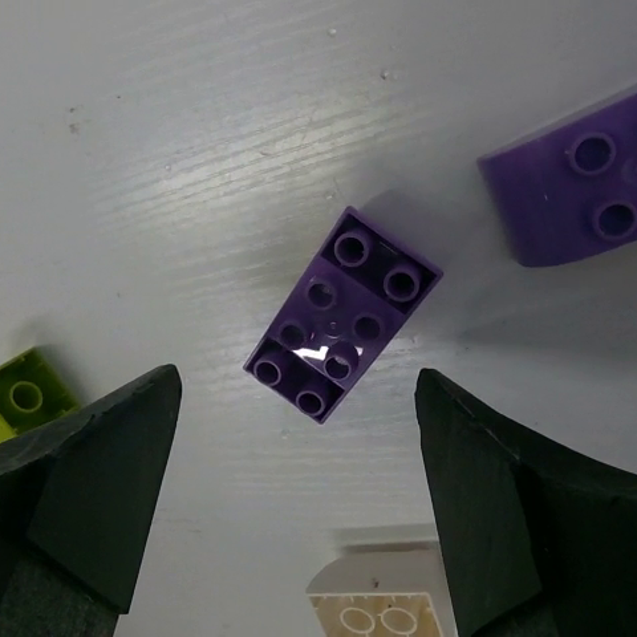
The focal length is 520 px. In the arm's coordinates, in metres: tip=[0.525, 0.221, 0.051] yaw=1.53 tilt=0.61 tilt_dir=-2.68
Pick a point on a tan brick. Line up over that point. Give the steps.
Tan brick: pixel (390, 611)
Where the gripper would land: (306, 367)
Offset right in the image ~ 0.030 m
Offset up in the image ~ -0.094 m
Image right, in the arm's axes = (cos(yaw), sin(yaw)) = (cos(1.53), sin(1.53)) = (0.041, 0.999)
Image up, in the arm's axes = (-sin(yaw), cos(yaw)) = (-0.999, 0.041)
Move = offset right * image right + offset up * image up = 0.030 * (0.041, 0.999) + (-0.094) * (-0.999, 0.041) = (0.095, 0.026) m
New position = tip + move = (0.525, 0.221) + (0.095, 0.026) = (0.620, 0.247) m
Distance to move = sqrt(0.095**2 + 0.026**2) = 0.098 m
Lined up to begin with (within 0.02 m)? 0.098 >= 0.02, so no
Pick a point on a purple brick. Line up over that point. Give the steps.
Purple brick: pixel (341, 315)
Where the gripper would land: (306, 367)
Offset right in the image ~ 0.011 m
Offset up in the image ~ 0.018 m
Image right, in the arm's axes = (cos(yaw), sin(yaw)) = (cos(1.53), sin(1.53)) = (0.041, 0.999)
Image up, in the arm's axes = (-sin(yaw), cos(yaw)) = (-0.999, 0.041)
Move = offset right * image right + offset up * image up = 0.011 * (0.041, 0.999) + 0.018 * (-0.999, 0.041) = (-0.018, 0.012) m
New position = tip + move = (0.525, 0.221) + (-0.018, 0.012) = (0.507, 0.233) m
Distance to move = sqrt((-0.018)**2 + 0.012**2) = 0.022 m
Lined up to begin with (within 0.02 m)? 0.022 >= 0.02, so no
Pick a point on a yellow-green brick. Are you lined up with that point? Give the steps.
Yellow-green brick: pixel (11, 396)
Where the gripper would land: (306, 367)
Offset right in the image ~ -0.119 m
Offset up in the image ~ -0.028 m
Image right, in the arm's axes = (cos(yaw), sin(yaw)) = (cos(1.53), sin(1.53)) = (0.041, 0.999)
Image up, in the arm's axes = (-sin(yaw), cos(yaw)) = (-0.999, 0.041)
Move = offset right * image right + offset up * image up = -0.119 * (0.041, 0.999) + (-0.028) * (-0.999, 0.041) = (0.023, -0.120) m
New position = tip + move = (0.525, 0.221) + (0.023, -0.120) = (0.548, 0.101) m
Distance to move = sqrt(0.023**2 + (-0.120)**2) = 0.122 m
Lined up (within 0.02 m)? 0.122 >= 0.02, so no
